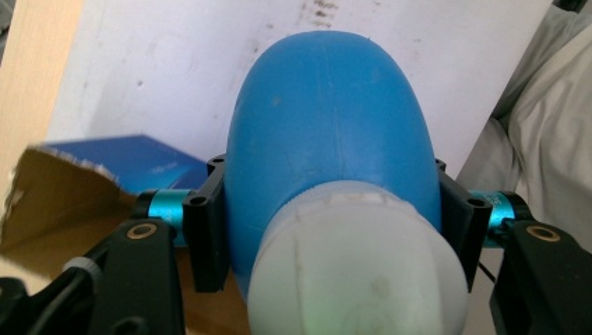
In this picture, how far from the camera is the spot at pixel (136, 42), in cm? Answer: 36 centimetres, roughly.
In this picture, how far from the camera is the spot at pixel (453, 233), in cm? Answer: 9 centimetres, roughly.
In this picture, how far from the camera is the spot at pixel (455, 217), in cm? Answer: 9 centimetres, roughly.
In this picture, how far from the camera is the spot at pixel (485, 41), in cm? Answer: 35 centimetres, roughly.
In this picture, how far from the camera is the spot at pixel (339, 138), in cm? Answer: 8 centimetres, roughly.
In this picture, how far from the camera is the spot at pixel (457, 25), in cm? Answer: 35 centimetres, roughly.
